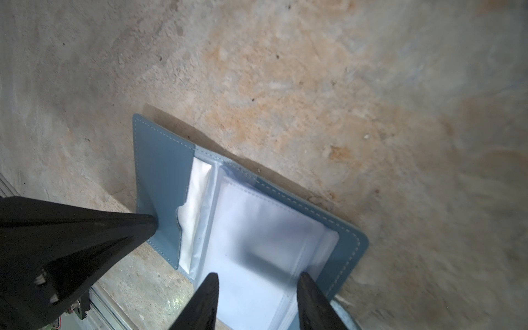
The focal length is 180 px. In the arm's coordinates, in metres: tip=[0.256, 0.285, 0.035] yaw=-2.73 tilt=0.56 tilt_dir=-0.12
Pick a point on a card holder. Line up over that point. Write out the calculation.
Card holder: at (257, 236)
Going straight down, the gripper lands at: (262, 270)
Offset right in the image ≈ -0.003 m
Offset up in the image ≈ 0.019 m
Image right, in the arm's axes = (cos(yaw), sin(yaw)) = (cos(-2.73), sin(-2.73)) = (-0.916, -0.400)
Image up, in the arm's axes = (-sin(yaw), cos(yaw)) = (0.400, -0.916)
Move = offset right * image right + offset up * image up = -0.003 * (-0.916, -0.400) + 0.019 * (0.400, -0.916) = (0.010, -0.016) m
Target = tip + move = (0.256, 0.285) + (0.010, -0.016) = (0.266, 0.269) m
Distance to move = sqrt(0.010^2 + (-0.016)^2) = 0.019 m
Lined up already (within 0.02 m)? 0.019 < 0.02, so yes
